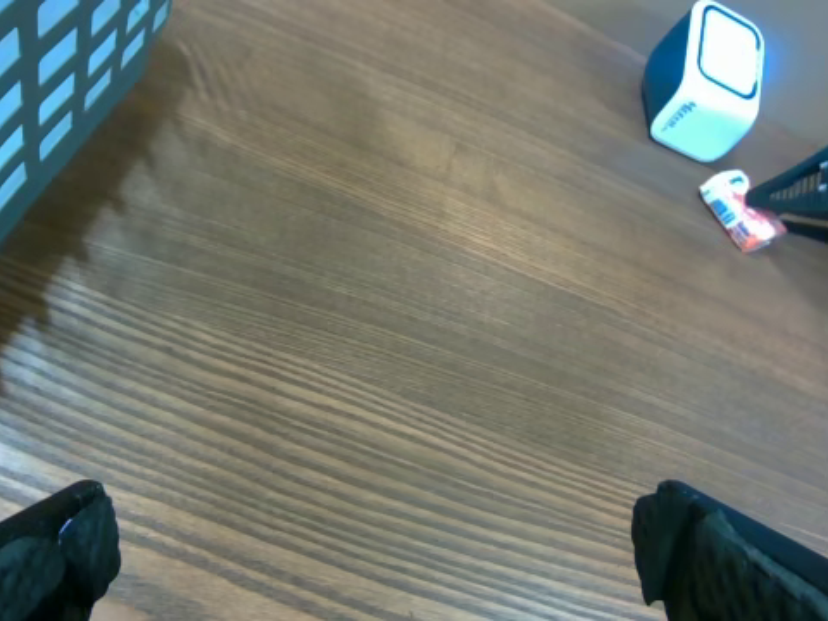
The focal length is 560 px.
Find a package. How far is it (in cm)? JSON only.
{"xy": [752, 226], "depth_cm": 50.1}
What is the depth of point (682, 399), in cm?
39.0
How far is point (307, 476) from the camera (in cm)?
27.1
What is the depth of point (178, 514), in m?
0.242
